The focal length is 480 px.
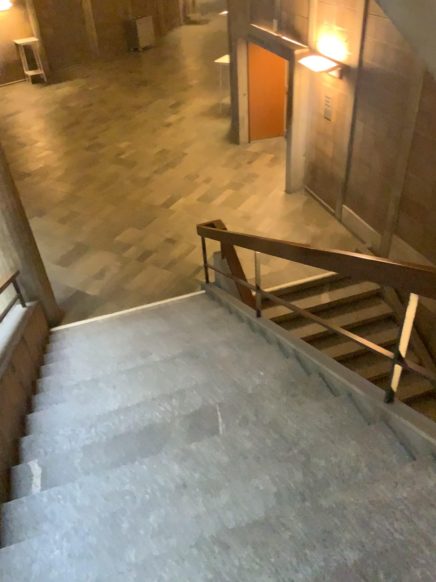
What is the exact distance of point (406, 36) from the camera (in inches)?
77.0

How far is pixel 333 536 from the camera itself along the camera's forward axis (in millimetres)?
1823

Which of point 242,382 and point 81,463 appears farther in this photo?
point 242,382

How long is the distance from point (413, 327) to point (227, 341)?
223cm

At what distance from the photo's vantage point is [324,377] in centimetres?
311

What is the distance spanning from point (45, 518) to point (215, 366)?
174 cm

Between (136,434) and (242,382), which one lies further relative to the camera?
(242,382)

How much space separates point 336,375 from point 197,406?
0.89m

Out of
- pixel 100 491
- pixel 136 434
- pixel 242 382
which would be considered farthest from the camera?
pixel 242 382

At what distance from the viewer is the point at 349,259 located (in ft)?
8.08

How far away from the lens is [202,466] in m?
2.44

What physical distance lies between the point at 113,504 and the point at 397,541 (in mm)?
1261

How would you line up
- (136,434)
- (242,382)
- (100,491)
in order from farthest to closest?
1. (242,382)
2. (136,434)
3. (100,491)

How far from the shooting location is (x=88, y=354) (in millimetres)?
4539

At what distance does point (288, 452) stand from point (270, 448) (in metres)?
0.11

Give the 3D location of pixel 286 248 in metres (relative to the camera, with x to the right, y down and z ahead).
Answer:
(0.43, -0.23, 2.98)

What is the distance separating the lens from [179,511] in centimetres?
213

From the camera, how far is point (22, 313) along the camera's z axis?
458 cm

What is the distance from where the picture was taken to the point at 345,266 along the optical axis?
2.49m

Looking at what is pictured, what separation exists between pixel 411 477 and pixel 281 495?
0.57 meters

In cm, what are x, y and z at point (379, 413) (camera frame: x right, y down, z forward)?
(85, 67, 252)

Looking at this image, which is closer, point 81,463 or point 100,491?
point 100,491

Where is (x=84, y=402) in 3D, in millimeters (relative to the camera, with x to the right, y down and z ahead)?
(-961, 849, 3480)
